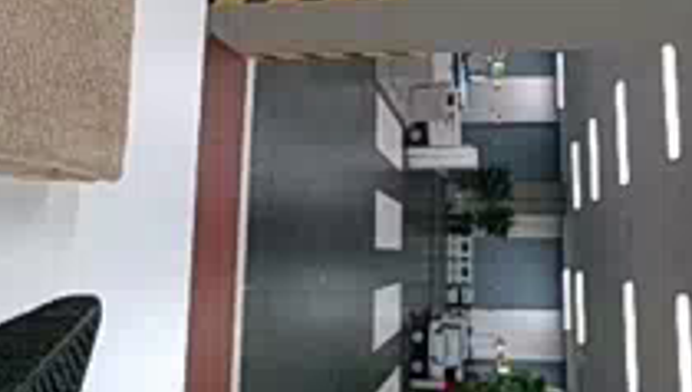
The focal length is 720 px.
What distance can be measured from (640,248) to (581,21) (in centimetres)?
589.8

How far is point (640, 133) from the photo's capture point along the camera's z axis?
24.549 feet

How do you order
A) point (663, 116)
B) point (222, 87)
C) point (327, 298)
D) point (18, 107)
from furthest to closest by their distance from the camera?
point (663, 116), point (327, 298), point (222, 87), point (18, 107)

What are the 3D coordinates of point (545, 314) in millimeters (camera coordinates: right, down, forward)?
(3335, 1956, 12075)

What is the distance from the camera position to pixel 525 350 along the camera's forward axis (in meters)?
12.11

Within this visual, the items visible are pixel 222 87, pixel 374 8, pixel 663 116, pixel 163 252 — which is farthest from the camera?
pixel 663 116

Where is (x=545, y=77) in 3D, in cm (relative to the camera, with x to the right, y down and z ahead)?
(320.7, -191.0, 1123.7)

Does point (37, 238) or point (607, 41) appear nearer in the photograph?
point (37, 238)

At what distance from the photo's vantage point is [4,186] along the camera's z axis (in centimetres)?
38.9

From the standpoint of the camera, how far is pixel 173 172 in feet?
1.92

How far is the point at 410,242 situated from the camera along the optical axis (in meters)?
9.14

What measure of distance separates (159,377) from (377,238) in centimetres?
637.8

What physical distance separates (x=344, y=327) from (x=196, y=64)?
4.96 meters

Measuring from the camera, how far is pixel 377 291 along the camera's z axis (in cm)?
692.6

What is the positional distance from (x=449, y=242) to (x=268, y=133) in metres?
9.07

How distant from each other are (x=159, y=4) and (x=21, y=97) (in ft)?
0.71

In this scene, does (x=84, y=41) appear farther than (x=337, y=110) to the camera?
No

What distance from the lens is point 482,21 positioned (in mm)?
2490

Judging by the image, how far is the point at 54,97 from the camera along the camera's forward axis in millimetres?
376

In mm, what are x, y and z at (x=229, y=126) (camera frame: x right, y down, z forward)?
(-493, -298, 3046)

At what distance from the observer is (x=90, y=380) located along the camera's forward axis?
1.572ft

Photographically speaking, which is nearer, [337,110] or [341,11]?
[341,11]

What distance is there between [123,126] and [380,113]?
22.231 feet
